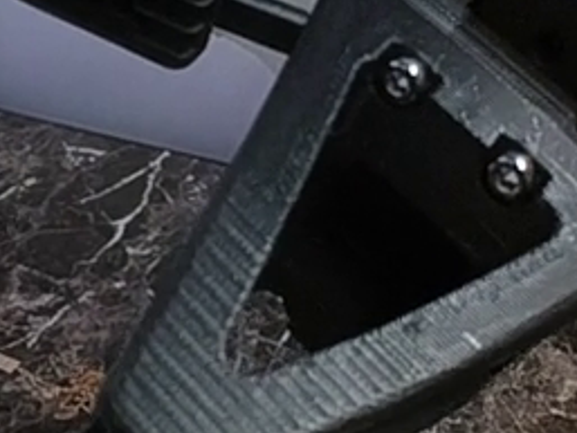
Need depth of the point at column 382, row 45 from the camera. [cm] 11.0 cm.
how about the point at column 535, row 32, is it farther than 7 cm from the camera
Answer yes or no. Yes.
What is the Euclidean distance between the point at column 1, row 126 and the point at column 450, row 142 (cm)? 67.7 cm.
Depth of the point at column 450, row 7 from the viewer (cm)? 11.6 cm.
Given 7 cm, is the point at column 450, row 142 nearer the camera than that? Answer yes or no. No.
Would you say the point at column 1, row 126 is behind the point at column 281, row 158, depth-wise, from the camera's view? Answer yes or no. Yes.
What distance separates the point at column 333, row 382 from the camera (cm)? 9.0 cm.
